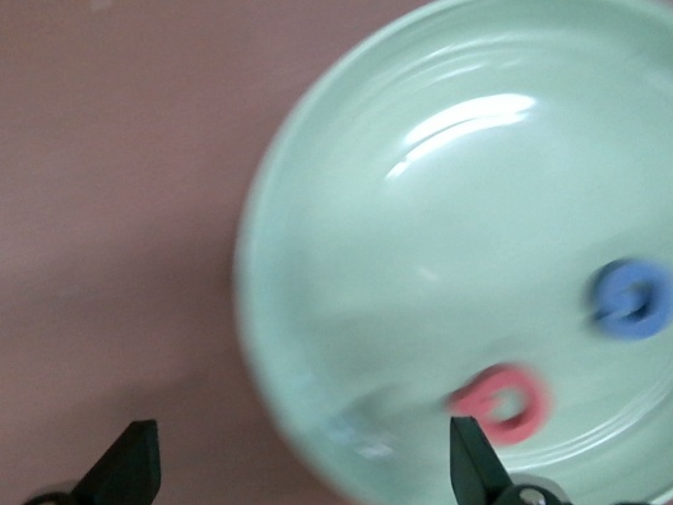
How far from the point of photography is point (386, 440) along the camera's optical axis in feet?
0.647

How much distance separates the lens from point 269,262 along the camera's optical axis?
0.580 feet

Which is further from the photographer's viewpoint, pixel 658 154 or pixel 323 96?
pixel 658 154

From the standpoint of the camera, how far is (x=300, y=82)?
0.603 feet

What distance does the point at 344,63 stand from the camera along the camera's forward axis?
0.157m

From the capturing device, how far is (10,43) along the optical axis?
18.2 cm

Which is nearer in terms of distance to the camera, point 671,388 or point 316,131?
point 316,131

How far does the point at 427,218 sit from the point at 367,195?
0.025 meters

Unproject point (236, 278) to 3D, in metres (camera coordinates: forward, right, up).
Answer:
(0.195, -0.039, -0.010)

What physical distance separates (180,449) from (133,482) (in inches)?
3.17

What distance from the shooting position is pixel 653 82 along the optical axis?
173 mm

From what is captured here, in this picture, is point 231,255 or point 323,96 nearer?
point 323,96

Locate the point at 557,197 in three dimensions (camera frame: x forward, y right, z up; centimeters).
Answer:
(18.7, 8.4, 2.1)

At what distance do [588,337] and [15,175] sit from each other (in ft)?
0.763

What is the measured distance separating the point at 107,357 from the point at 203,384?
4.0 cm

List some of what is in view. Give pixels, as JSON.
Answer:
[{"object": "red ring-shaped letter", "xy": [502, 401]}, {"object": "blue ring-shaped letter", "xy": [634, 299]}]

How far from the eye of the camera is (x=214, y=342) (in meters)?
0.199

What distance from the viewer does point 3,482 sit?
0.209 meters
